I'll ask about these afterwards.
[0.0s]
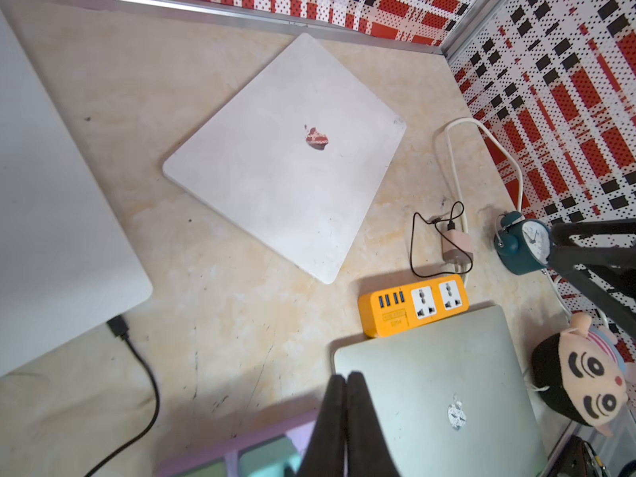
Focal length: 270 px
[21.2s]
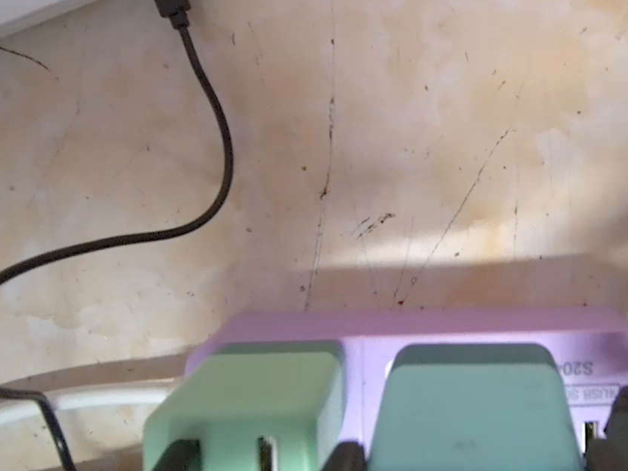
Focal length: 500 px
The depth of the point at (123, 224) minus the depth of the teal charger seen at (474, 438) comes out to twelve centimetres.
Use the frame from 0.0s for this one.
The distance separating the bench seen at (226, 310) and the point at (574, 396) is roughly forty-seven centimetres.
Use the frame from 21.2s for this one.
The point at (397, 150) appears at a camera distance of nineteen centimetres.
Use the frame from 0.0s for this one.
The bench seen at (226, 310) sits twenty-eight centimetres from the camera.
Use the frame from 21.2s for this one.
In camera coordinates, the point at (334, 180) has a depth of twenty centimetres.
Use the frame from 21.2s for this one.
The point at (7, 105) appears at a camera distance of twenty-two centimetres.
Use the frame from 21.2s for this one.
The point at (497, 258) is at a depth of nineteen centimetres.
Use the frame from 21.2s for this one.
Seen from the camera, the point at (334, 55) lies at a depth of nineteen centimetres.
